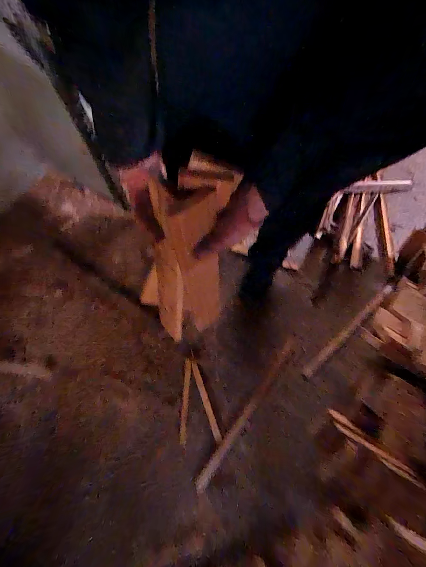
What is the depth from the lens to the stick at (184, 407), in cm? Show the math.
Opposite edges: (188, 358), (181, 445)
Physical span across the line of sight ≈ 25.6 cm
Apparent span = √((188 - 181)² + (445 - 358)²) = 87 px
Focal length ≈ 230 px
Depth = focal length × physical span / apparent span = 230 × 25.6 / 87 = 67.7 cm
